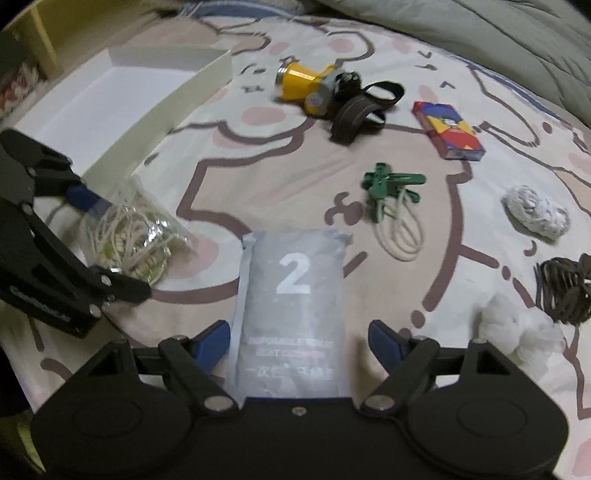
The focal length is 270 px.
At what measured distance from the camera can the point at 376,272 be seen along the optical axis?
0.636 feet

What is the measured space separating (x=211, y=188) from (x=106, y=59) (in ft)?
1.50

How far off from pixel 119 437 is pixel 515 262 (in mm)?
282

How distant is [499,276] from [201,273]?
240 mm

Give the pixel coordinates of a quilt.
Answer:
[480, 33]

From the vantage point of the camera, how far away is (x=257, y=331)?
0.14 m

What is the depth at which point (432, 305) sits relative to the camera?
182 mm

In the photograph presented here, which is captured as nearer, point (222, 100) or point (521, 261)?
point (521, 261)

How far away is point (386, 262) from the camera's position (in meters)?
0.20

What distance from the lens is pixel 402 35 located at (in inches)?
17.71

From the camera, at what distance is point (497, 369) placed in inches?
2.58

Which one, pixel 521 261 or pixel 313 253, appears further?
pixel 521 261

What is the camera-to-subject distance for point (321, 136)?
0.26 meters

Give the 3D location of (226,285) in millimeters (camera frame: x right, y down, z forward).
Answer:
(-52, 20, 187)

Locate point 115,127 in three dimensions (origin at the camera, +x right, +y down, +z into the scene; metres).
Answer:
(-0.241, -0.169, 0.269)

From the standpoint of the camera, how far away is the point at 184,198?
222 mm

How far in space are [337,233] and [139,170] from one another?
0.705 feet

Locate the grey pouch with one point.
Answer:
[291, 306]

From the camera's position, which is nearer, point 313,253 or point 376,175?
point 313,253
